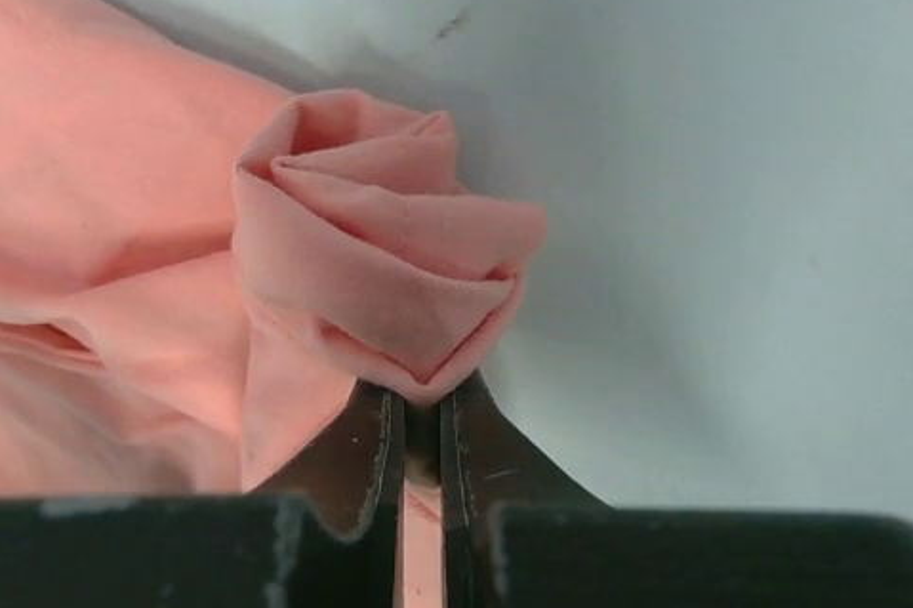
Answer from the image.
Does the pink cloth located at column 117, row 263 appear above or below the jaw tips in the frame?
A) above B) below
A
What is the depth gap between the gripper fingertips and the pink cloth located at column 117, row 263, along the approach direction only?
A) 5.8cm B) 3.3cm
B
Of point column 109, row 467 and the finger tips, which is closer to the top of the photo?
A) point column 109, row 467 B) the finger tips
B
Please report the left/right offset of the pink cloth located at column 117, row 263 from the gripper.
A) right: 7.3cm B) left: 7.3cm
B
